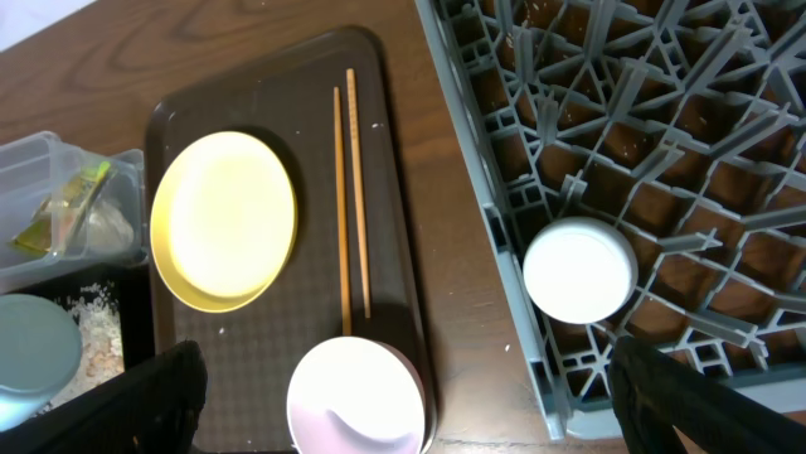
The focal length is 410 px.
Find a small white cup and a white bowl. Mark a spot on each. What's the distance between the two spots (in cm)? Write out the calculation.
Small white cup: at (581, 264), depth ≈ 22.5 cm
White bowl: at (357, 397), depth ≈ 36.3 cm
Gap across the image ≈ 19.1 cm
Depth gap = 36.3 − 22.5 = 13.8 cm
Distance = √(gap across the image² + depth gap²) = √(19.1² + 13.8²) = 23.6 cm
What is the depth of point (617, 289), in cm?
22.0
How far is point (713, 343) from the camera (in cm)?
27.7
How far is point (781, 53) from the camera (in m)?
0.268
